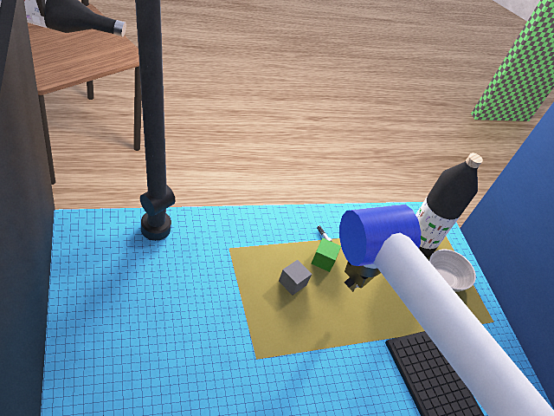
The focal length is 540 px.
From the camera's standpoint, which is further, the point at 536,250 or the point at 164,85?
the point at 164,85

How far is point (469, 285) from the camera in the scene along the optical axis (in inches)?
50.92

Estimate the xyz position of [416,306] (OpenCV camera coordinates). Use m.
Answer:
(0.206, 0.145, 0.800)

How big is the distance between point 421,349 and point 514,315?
0.429m

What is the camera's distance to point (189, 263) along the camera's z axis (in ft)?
3.976

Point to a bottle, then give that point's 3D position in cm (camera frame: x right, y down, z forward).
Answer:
[61,16], at (-43.3, -38.4, 107.5)

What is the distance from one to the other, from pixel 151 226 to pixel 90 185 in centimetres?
101.7

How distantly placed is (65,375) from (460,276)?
0.923m

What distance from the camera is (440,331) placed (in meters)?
0.768

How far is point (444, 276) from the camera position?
1.338 m

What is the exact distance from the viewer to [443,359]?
1169 mm

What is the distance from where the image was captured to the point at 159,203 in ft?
3.765

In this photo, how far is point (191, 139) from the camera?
94.47 inches

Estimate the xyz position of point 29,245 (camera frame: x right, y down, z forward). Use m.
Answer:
(-0.398, 0.061, 0.863)

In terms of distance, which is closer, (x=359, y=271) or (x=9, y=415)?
(x=9, y=415)

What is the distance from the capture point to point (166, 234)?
1231 millimetres

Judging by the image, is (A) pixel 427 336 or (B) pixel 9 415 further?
(A) pixel 427 336

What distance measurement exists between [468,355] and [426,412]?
1.333 feet

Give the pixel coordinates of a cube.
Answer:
[325,255]
